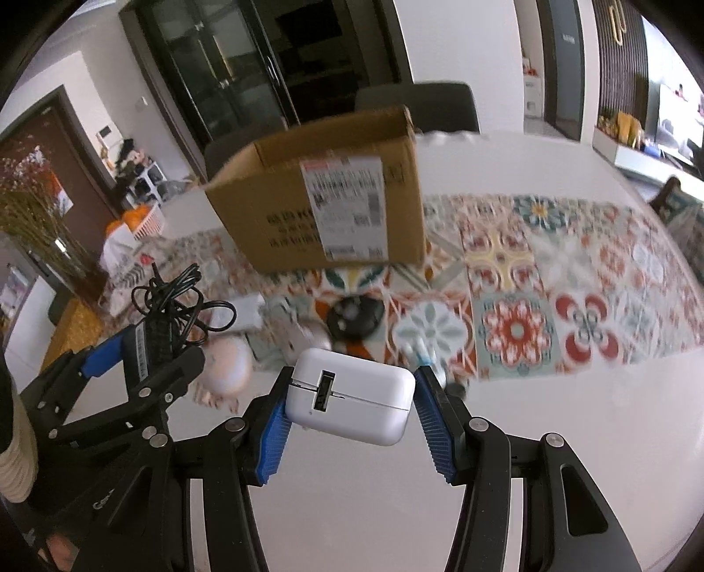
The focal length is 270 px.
does the white USB charger block at pixel (x=350, y=396) exceed 100 mm in distance from the camera
Reply YES or NO.
Answer: NO.
Which one is more in the foreground, the white table at pixel (x=561, y=403) or the spot at (x=145, y=379)? Tell me briefly.
Answer: The spot at (x=145, y=379), it seems.
Not the pixel distance, the real one: how far is the white USB charger block at pixel (x=350, y=396) from the white table at pixel (x=561, y=403) (mm)? Tell me briefly.
Answer: Close to 220 mm.
Can you see whether the patterned table runner at pixel (x=519, y=308) or the spot at (x=336, y=385) is farther from the camera? Answer in a sentence.
Answer: The patterned table runner at pixel (x=519, y=308) is further.
Distance of the patterned table runner at pixel (x=519, y=308) relative to the spot at (x=142, y=164) (mm)? Tell me briefly.
Answer: Close to 2352 mm.
The spot at (x=556, y=191) vs the spot at (x=576, y=307), which is nearer the lens? Answer in a sentence.
Answer: The spot at (x=576, y=307) is closest.
does the spot at (x=142, y=164) sit further than 3000 mm away from the lens
Reply YES or NO.
Answer: NO.
Give the depth of the spot at (x=376, y=346) relative to the camera. (Unit: mm) Tell me briefly.
Answer: Roughly 268 mm.
